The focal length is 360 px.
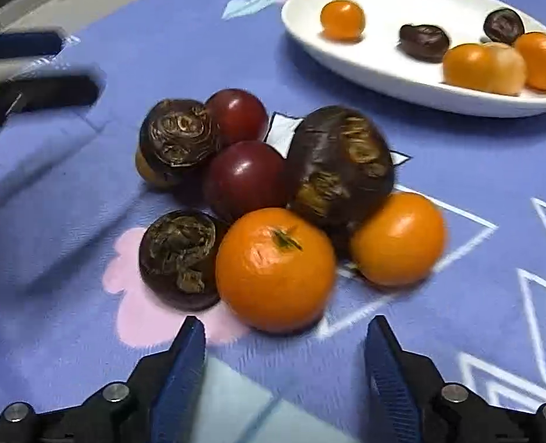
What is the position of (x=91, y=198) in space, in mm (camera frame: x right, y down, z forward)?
(-112, -15, 199)

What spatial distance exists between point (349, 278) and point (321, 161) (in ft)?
0.18

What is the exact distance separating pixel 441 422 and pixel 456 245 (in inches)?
4.01

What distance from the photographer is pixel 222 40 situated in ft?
1.03

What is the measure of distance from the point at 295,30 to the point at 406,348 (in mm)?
212

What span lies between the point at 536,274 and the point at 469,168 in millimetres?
71

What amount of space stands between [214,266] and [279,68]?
0.19 meters

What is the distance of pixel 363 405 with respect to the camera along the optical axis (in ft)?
0.37

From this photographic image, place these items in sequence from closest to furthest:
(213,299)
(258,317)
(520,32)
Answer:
(258,317) → (213,299) → (520,32)

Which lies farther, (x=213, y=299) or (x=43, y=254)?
(x=43, y=254)

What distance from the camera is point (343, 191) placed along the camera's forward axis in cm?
11.7

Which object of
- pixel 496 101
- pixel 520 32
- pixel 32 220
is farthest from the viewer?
pixel 520 32

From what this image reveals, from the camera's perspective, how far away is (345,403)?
11.5 centimetres

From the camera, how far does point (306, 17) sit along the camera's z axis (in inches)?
10.85

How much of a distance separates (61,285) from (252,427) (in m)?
0.12

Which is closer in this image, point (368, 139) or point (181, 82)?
point (368, 139)

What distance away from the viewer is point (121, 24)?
0.41 metres

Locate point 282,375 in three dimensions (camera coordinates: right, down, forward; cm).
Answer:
(0.3, 5.7, 12.5)

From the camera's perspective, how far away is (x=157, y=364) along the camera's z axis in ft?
0.30

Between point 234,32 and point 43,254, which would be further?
point 234,32

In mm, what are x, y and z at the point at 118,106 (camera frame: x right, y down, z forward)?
(-127, -94, 263)

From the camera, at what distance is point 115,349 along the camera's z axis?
13.8 cm

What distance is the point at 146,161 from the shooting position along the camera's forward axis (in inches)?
6.36
